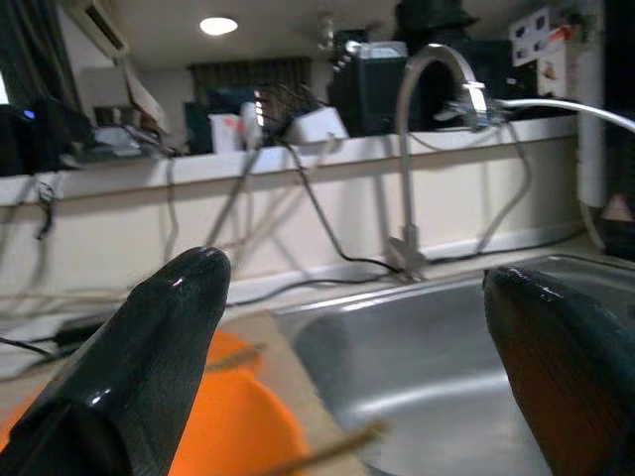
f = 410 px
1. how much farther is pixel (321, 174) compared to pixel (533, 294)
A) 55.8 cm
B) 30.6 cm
A) 55.8 cm
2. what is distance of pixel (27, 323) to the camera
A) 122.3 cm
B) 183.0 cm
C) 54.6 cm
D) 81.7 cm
C) 54.6 cm
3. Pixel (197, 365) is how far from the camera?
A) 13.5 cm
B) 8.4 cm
B) 8.4 cm
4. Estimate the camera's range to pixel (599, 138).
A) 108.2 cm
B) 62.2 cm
B) 62.2 cm
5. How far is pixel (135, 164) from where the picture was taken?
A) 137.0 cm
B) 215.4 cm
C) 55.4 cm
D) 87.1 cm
C) 55.4 cm
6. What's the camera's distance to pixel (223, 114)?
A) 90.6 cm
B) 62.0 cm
B) 62.0 cm
